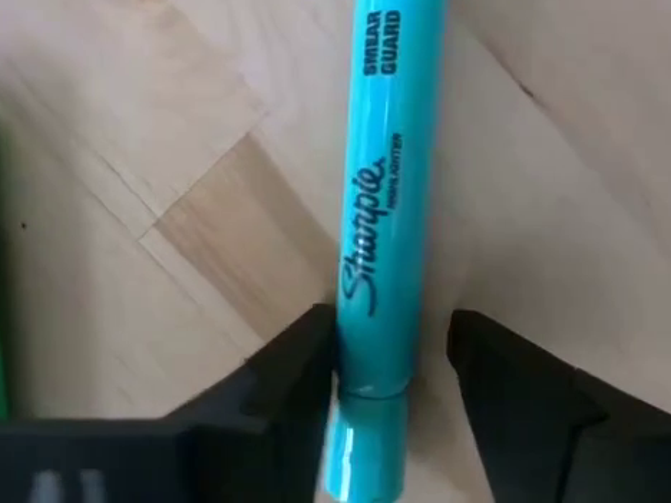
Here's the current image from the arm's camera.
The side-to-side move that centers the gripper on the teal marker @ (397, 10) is 0.4 centimetres left.
